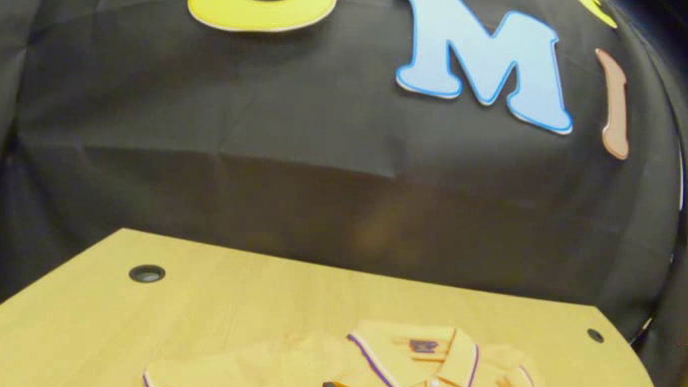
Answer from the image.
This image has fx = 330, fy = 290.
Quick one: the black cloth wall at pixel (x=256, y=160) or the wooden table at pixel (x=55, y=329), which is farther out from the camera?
the black cloth wall
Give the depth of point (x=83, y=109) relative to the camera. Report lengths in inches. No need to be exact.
roughly 20 inches
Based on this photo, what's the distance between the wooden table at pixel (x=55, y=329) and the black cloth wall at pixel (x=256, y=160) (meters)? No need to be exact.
roughly 0.44 meters
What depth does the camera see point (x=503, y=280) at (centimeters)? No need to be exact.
roughly 62 centimeters
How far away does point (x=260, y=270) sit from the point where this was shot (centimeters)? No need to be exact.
roughly 49 centimeters
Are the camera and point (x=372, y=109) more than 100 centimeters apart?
no
